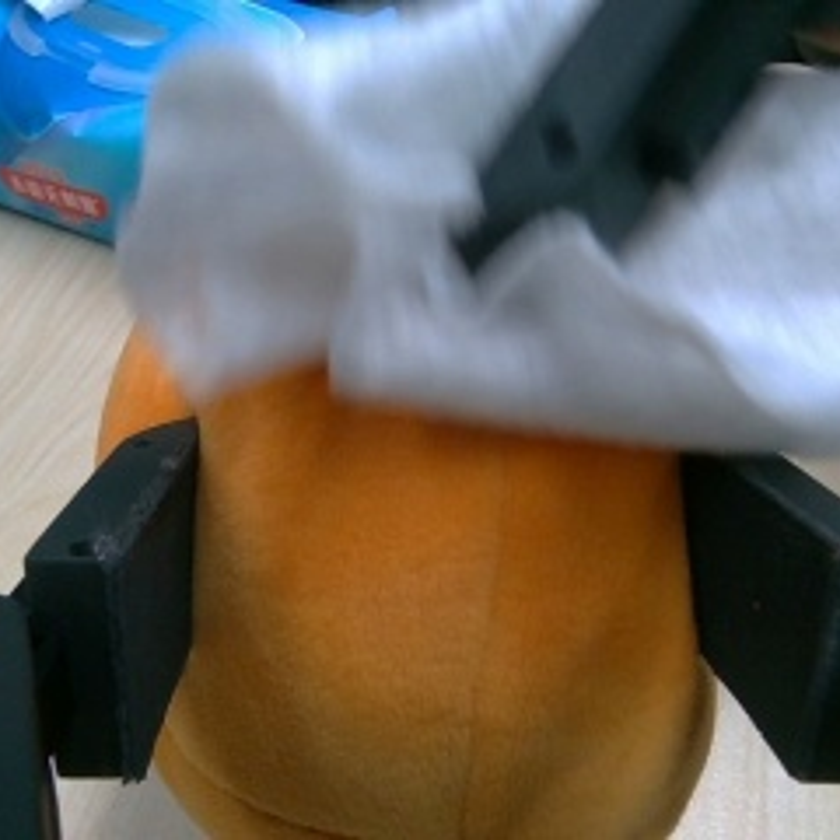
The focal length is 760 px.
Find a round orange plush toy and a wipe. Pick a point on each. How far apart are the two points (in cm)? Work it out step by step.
Round orange plush toy: pixel (446, 687), depth: about 7.6 cm
Wipe: pixel (778, 327), depth: about 7.5 cm
Gap in the image plane: about 4.9 cm
Depth gap = 7.6 - 7.5 = 0.1 cm
Distance = sqrt(gap in the image plane^2 + depth gap^2) = sqrt(4.9^2 + 0.1^2) = 4.9 cm
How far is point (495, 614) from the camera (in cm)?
7.8
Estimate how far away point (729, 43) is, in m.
0.070
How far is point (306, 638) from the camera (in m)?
0.079
